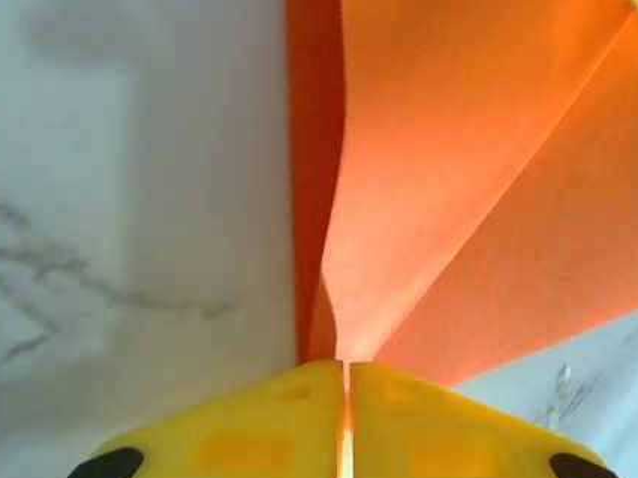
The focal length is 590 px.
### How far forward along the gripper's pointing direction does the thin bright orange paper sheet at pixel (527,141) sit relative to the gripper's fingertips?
~2.2 centimeters

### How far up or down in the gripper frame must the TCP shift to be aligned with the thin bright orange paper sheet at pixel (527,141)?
up 3.5 centimeters

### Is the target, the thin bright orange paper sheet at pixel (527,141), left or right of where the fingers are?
right

